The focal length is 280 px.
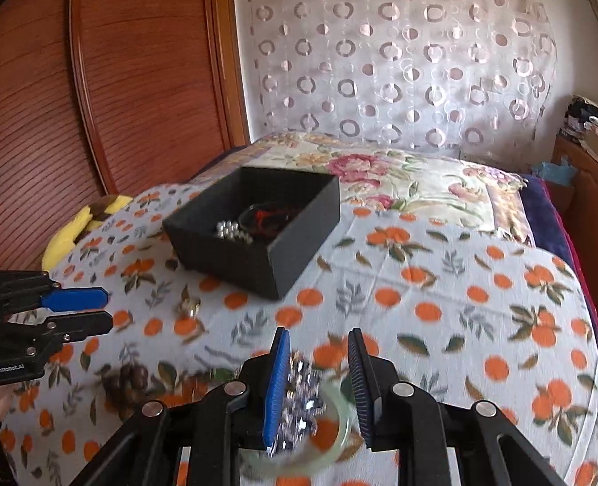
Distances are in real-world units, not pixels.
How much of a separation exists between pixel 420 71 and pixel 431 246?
185.7cm

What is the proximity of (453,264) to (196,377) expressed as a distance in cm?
23.8

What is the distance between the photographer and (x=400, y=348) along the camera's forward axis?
0.561 feet

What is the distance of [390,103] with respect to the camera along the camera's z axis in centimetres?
172.7

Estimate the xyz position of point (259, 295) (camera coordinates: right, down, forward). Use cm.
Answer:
(-3.3, 4.4, 22.7)

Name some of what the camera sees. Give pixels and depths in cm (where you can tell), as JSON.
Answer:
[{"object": "floral quilt", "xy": [409, 178], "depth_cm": 98.6}, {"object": "pale green bangle", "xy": [342, 432]}, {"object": "red cord", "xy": [271, 218]}]

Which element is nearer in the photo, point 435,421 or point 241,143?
point 435,421

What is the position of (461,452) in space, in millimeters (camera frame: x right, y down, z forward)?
(46, 59, 51)

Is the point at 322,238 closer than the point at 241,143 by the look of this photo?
Yes

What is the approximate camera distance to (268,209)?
0.32 m

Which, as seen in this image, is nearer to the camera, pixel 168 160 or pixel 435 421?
pixel 435 421

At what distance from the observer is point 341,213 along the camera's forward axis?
1.027 ft

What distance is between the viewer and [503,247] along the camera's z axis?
0.779 ft

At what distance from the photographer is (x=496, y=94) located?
1301 mm

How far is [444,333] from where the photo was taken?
0.570ft

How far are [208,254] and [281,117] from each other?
2189 millimetres

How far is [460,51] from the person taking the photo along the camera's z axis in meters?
1.27

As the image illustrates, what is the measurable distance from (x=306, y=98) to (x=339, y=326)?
213.7 cm
